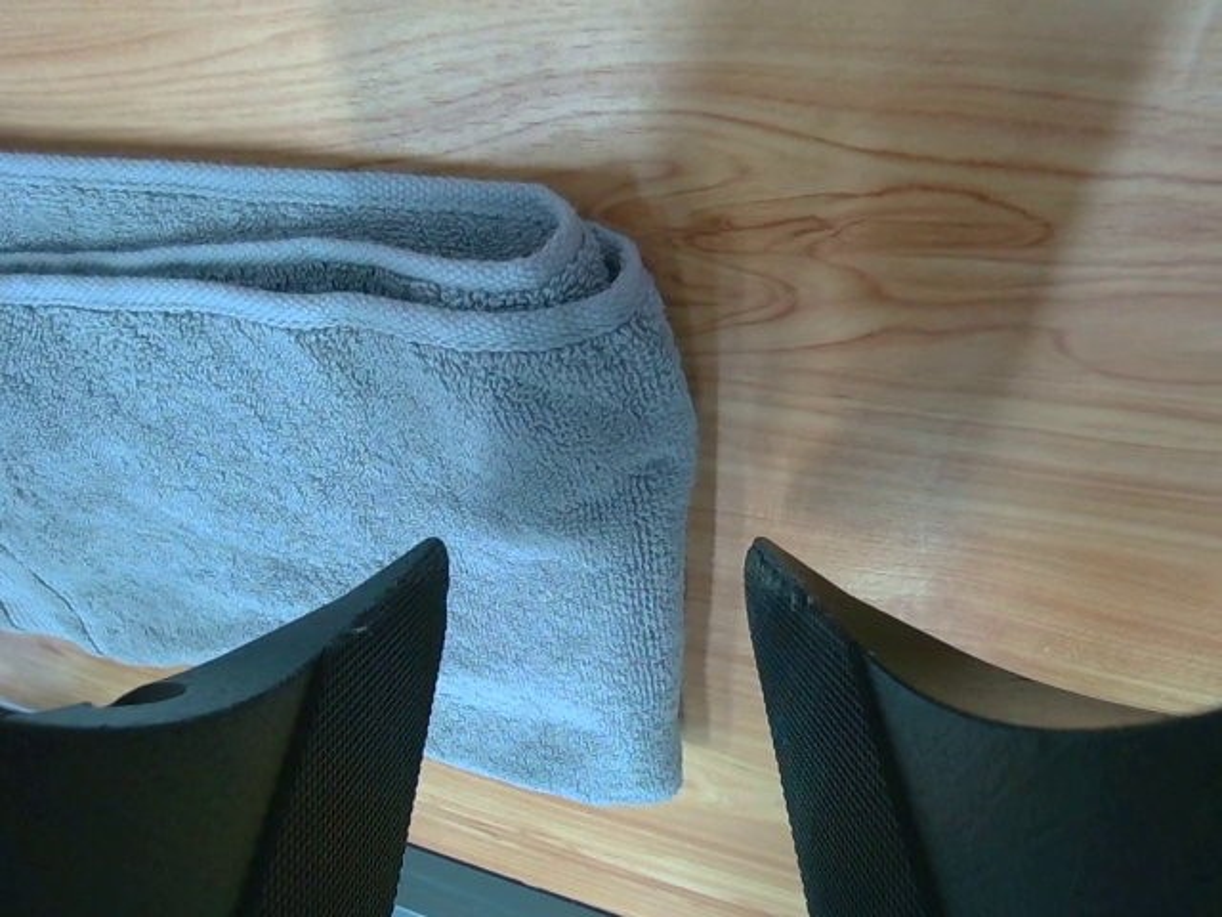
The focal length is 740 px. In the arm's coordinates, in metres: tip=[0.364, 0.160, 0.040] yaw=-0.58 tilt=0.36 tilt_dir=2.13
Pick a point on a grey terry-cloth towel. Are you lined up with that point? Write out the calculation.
Grey terry-cloth towel: at (277, 377)
Spot straight below the gripper: (610, 528)
Gap right in the image ≈ -0.078 m
Gap up in the image ≈ 0.021 m
Image right, in the arm's axes = (cos(yaw), sin(yaw)) = (cos(-0.58), sin(-0.58)) = (0.836, -0.548)
Image up, in the arm's axes = (-sin(yaw), cos(yaw)) = (0.548, 0.836)
Move = gap right · image right + gap up · image up = -0.078 · (0.836, -0.548) + 0.021 · (0.548, 0.836) = (-0.054, 0.060) m
New position = tip + move = (0.364, 0.160) + (-0.054, 0.060) = (0.310, 0.220) m
Length of the move = √((-0.054)² + 0.060²) = 0.081 m
Lined up (within 0.02 m)? 0.081 ≥ 0.02, so no
